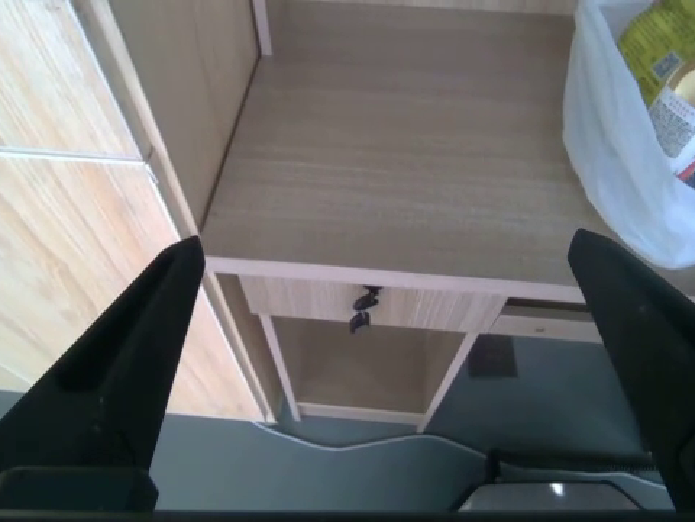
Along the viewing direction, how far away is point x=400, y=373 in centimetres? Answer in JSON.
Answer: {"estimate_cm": 102.9}
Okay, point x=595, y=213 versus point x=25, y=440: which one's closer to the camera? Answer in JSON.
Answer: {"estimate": "point x=25, y=440"}
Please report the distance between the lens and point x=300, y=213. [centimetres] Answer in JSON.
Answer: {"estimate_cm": 49.8}
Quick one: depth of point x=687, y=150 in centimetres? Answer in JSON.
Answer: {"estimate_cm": 44.8}
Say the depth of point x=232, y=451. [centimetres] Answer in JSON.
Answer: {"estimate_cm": 104.5}
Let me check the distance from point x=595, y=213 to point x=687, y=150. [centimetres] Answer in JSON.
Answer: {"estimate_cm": 9.6}
